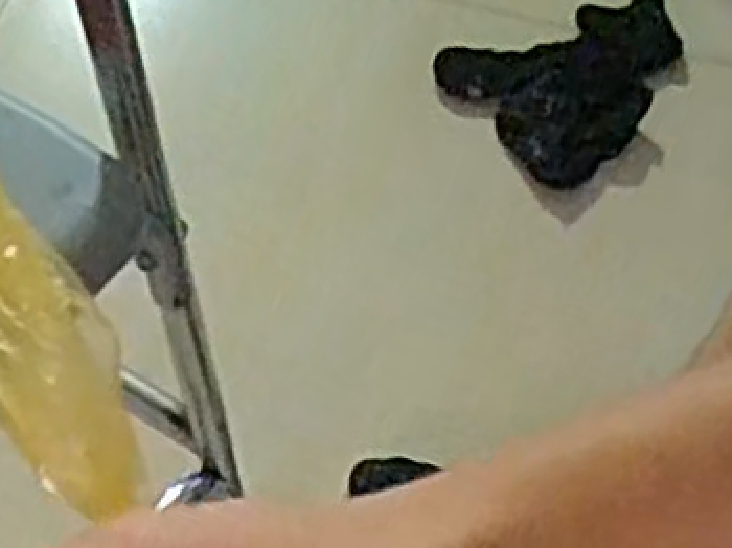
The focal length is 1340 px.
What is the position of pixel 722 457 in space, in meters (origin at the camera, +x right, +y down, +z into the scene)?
(0.080, 0.041, 0.306)

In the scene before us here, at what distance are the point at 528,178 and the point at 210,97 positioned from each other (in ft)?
0.891

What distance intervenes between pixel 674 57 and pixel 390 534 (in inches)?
39.53

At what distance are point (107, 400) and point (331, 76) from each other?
658 mm

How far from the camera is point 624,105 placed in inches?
45.87

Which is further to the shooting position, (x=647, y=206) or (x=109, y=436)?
(x=647, y=206)

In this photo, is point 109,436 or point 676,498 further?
point 109,436

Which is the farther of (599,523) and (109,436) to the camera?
(109,436)

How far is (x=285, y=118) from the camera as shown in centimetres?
110.3

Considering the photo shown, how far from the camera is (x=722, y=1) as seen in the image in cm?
123.9

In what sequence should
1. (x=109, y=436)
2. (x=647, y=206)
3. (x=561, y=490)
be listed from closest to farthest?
(x=561, y=490) → (x=109, y=436) → (x=647, y=206)

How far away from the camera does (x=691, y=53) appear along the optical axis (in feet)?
3.989

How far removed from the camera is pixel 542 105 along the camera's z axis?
116.0 cm

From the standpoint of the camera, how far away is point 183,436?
31.32 inches

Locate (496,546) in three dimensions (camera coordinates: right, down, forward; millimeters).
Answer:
(27, 57, 280)

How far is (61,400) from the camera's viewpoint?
0.472 metres

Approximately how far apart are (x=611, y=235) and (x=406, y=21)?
275mm

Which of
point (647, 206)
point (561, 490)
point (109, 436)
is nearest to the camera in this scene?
point (561, 490)

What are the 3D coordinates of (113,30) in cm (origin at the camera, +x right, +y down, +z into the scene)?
(-10.7, -10.3, 56.0)

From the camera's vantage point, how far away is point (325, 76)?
1.107m

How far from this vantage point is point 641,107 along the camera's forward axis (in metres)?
1.166

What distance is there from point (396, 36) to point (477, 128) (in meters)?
0.120

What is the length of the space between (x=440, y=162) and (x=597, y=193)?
0.134 m
